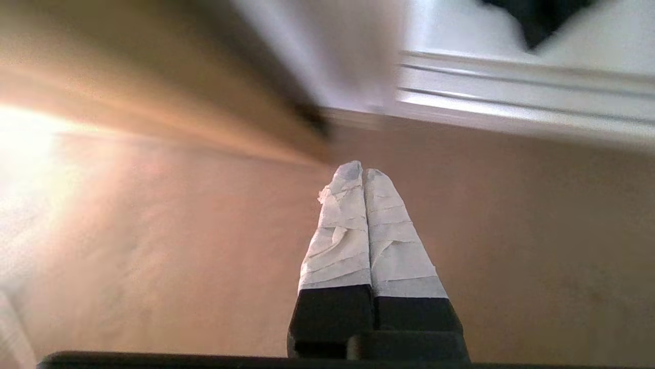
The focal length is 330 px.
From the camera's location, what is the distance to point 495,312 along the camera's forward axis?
2.006ft

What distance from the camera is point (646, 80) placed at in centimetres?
51.9

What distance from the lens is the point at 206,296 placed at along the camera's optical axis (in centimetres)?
70.4

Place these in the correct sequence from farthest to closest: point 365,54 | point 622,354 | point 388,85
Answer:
point 622,354 → point 388,85 → point 365,54

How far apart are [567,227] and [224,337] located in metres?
0.704

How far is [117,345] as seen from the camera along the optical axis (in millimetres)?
745

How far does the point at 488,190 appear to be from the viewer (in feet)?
2.024

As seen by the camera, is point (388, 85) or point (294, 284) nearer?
point (388, 85)

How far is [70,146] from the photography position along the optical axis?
0.753 meters

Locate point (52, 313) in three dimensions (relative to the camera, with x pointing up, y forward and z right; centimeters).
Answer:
(-29.2, 77.0, -64.9)

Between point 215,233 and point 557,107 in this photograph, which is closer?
point 557,107

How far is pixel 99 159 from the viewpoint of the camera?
74.2 centimetres

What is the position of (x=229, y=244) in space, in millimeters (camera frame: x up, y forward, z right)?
(-114, 695, -208)

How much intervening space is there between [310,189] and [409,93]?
0.860 ft

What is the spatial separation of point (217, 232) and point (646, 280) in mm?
804

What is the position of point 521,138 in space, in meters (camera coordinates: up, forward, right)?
(0.094, 0.608, 0.358)

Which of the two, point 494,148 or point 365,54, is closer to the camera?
point 365,54

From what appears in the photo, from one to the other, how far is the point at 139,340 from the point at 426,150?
74.0 cm

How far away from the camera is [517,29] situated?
1.641ft

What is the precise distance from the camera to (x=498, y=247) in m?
0.613

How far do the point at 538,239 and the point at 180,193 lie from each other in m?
0.716

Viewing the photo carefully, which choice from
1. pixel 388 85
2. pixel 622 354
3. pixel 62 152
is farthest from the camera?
pixel 62 152

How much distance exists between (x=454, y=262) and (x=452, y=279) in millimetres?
31
